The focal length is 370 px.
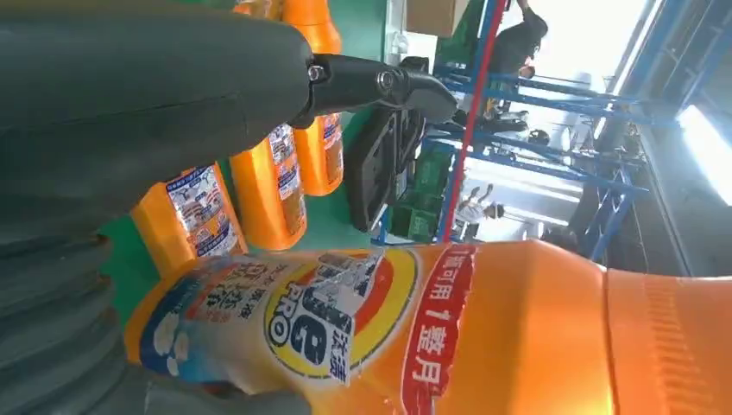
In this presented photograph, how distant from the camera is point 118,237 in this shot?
0.293 meters
